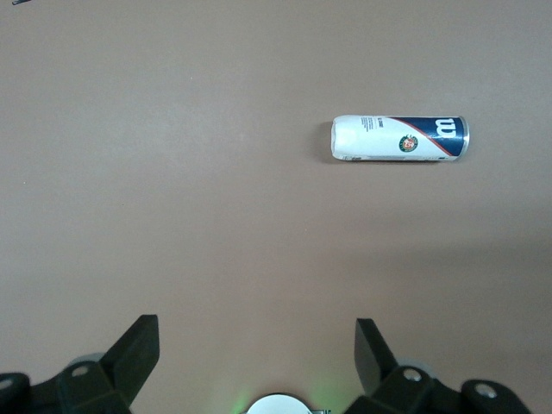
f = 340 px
For a two-finger grasp, how wide is the can, in mm? Format: JSON -> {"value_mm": 70}
Compute the real length of the can. Answer in mm. Format: JSON -> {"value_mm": 219}
What's the z-distance of the can from the camera, in mm? Format: JSON -> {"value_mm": 539}
